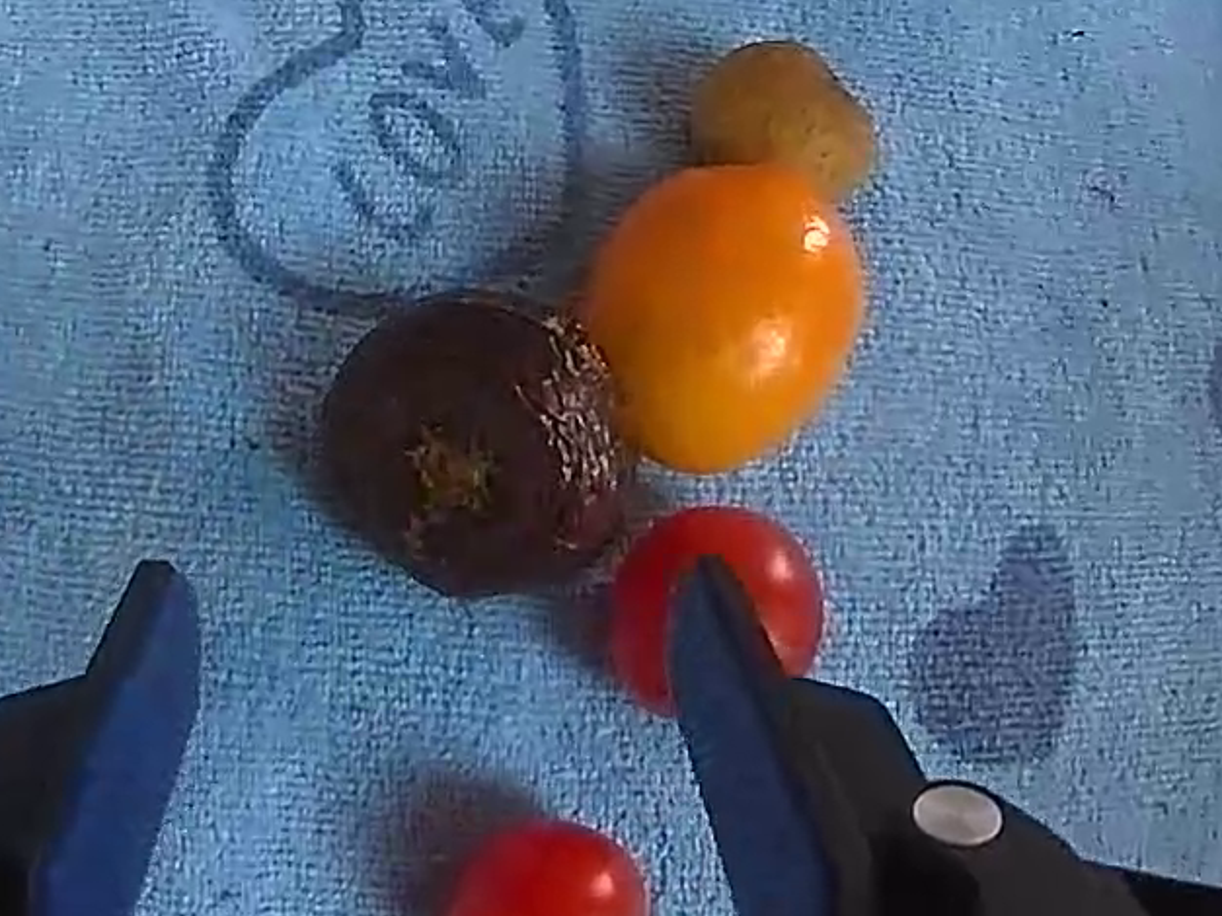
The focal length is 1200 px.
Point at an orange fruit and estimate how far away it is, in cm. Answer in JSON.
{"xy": [720, 301], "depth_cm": 14.9}
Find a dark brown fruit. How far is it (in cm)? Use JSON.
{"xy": [470, 441], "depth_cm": 13.5}
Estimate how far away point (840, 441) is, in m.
0.17
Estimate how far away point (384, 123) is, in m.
0.18
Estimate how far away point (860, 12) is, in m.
0.20
